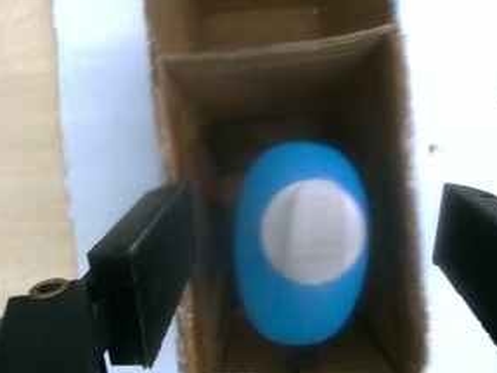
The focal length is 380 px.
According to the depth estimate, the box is 17 centimeters from the camera.
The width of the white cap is 3 centimeters.
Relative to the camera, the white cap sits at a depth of 12 centimeters.
